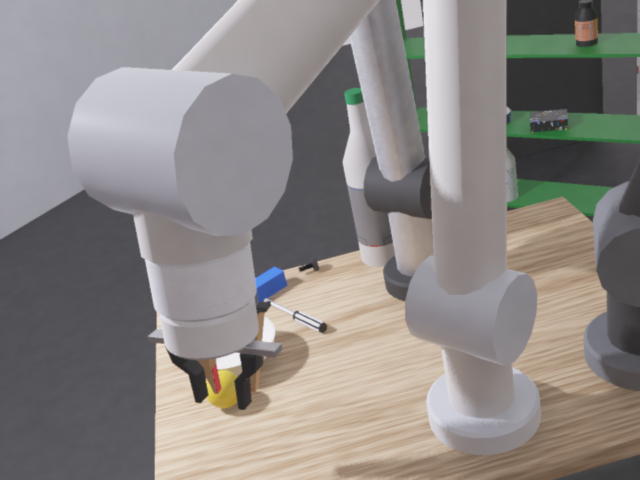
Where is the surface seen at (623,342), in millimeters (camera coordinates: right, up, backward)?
(375, -127, -957)

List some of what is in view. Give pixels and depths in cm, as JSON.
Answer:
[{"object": "bottle", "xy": [355, 167], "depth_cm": 123.6}, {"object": "block", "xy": [270, 283], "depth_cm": 129.8}]

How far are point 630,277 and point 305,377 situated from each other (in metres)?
0.458

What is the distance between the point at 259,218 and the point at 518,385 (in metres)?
0.551

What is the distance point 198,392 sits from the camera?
0.595 metres

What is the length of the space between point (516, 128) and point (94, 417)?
1514 mm

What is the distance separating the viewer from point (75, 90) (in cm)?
396.5

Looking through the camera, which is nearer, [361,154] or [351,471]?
[351,471]

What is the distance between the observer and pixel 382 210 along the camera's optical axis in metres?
1.176

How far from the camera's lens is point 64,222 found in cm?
375.3

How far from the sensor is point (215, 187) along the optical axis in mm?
482

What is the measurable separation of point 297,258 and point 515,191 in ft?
3.534

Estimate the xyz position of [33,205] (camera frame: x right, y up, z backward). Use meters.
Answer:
(-1.424, 0.172, -3.850)

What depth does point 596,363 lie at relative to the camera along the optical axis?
973mm

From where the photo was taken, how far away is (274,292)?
130.9cm

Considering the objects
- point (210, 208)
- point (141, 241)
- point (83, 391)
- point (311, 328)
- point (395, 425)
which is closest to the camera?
point (210, 208)

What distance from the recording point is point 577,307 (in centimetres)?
111.7

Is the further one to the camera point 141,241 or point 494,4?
point 494,4
